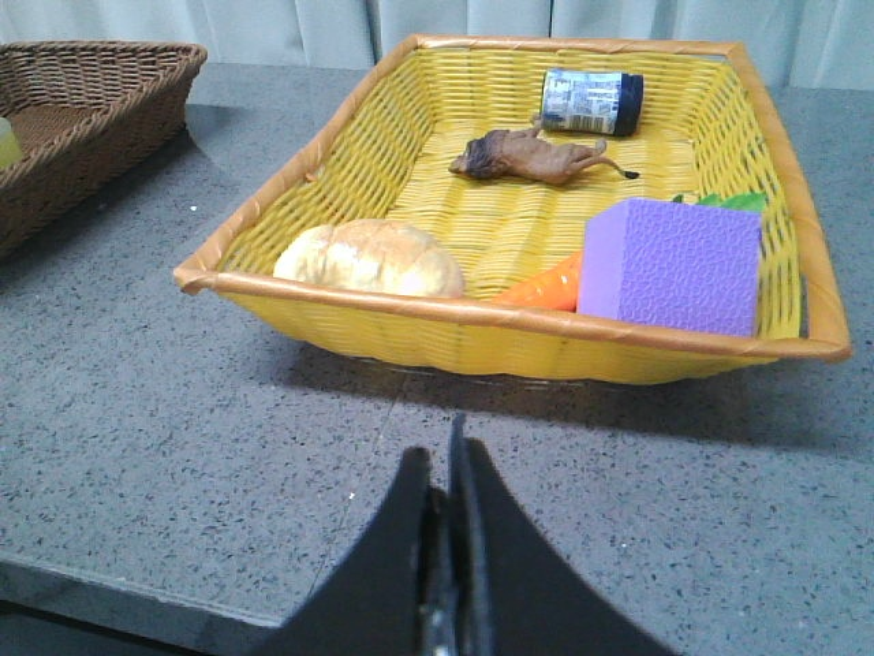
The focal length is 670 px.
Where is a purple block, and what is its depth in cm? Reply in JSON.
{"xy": [675, 265], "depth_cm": 29.1}
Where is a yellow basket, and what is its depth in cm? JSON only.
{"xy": [712, 135], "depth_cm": 50.6}
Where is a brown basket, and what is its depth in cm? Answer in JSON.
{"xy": [56, 85], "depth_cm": 67.1}
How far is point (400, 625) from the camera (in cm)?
6.5
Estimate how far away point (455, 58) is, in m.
0.577
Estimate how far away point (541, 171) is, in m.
0.492
